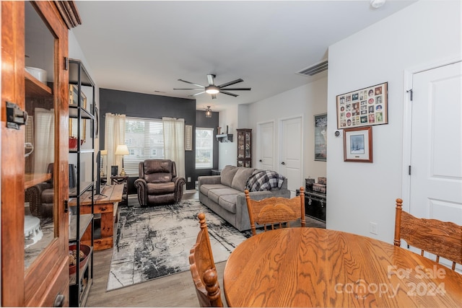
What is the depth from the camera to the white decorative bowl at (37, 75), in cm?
88.9
